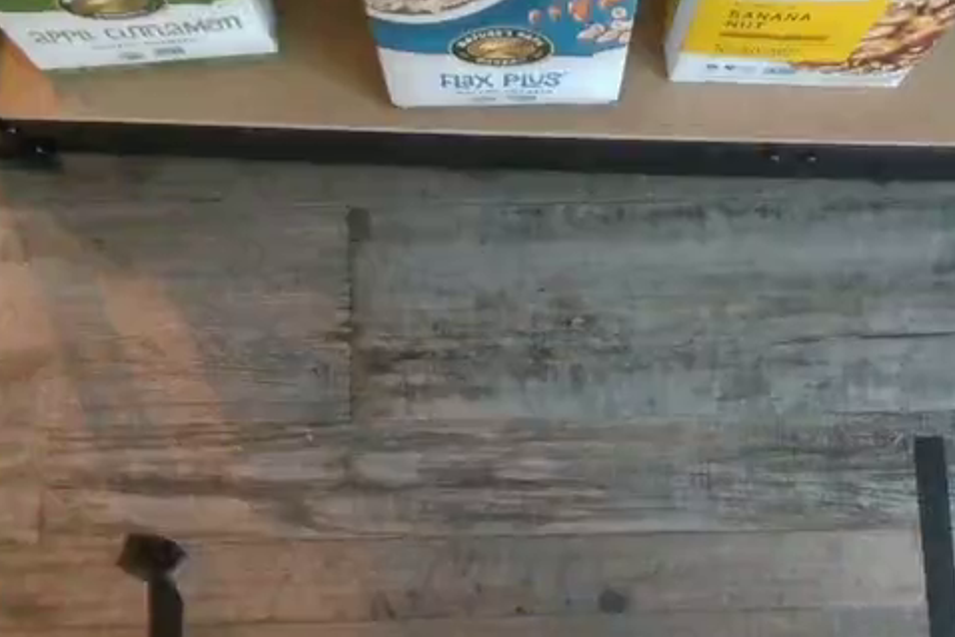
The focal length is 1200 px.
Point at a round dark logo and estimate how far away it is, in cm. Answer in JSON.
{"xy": [486, 46], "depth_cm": 58.2}
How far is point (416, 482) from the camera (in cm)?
71.6
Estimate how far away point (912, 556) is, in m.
0.727
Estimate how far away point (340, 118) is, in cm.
65.9
